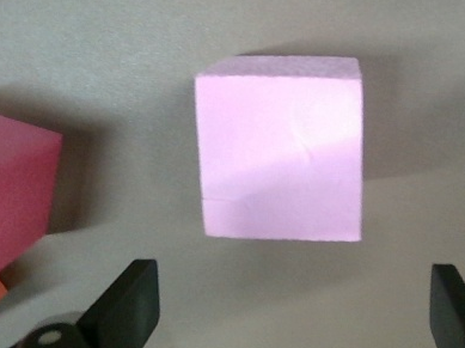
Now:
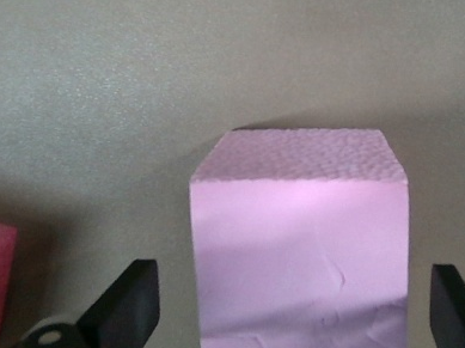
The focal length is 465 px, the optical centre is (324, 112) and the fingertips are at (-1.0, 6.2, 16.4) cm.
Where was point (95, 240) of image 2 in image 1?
[124, 145]
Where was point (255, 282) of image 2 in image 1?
[244, 156]
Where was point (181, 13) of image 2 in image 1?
out of view
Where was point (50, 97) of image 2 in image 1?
[89, 26]
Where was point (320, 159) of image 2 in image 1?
[299, 69]
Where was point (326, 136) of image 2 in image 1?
[310, 59]
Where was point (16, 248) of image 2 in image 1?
[61, 147]
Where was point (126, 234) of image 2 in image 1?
[149, 141]
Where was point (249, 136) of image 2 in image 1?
[247, 59]
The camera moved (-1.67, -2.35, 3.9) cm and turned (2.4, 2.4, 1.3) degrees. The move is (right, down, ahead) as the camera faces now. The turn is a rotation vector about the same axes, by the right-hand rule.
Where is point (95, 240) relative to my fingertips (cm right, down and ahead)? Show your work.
Match in image 1: (124, 145)
Lens distortion: small
Corrected for the turn = (124, 145) rotated by (-2.4, -2.4, -1.3) degrees = (101, 170)
Disparity in y = 170 − 240 = -70 px
Pixels from centre = 170 − 112 = 58 px
Depth = (focal length × move down − pixels from centre × move ahead) / disparity = (465 × (-2.35) − 58 × 3.9) / (-70) = (-1092.75 − 226.2) / (-70) = -1318.95 / (-70) = 18.8 cm
Right of the camera = (x − centre x) × depth / focal length = (95 − 324) × 18.8 / 465 = -9.3 cm
Down from the camera = (y − centre y) × depth / focal length = (240 − 112) × 18.8 / 465 = 5.2 cm
Offset = (right, down, depth) − fingertips = (-9.3, 5.2, 18.8) − (-1.0, 6.2, 16.4) = (-8.3, -1.0, 2.4) cm
If I closed now, would that point be between the fingertips? no
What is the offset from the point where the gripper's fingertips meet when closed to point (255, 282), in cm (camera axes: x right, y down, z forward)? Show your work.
Match in image 1: (244, 156)
Lens distortion: small
Corrected for the turn = (244, 156) rotated by (-2.4, -2.4, -1.3) degrees = (225, 178)
Disparity in y = 178 − 282 = -104 px
Pixels from centre = 178 − 112 = 66 px
Depth = (focal length × move down − pixels from centre × move ahead) / disparity = (465 × (-2.35) − 66 × 3.9) / (-104) = (-1092.75 − 257.4) / (-104) = -1350.15 / (-104) = 13.0 cm
Right of the camera = (x − centre x) × depth / focal length = (255 − 324) × 13.0 / 465 = -1.9 cm
Down from the camera = (y − centre y) × depth / focal length = (282 − 112) × 13.0 / 465 = 4.8 cm
Offset = (right, down, depth) − fingertips = (-1.9, 4.8, 13.0) − (-1.0, 6.2, 16.4) = (-0.9, -1.4, -3.4) cm
If I closed now, would that point be between the fingertips? maybe
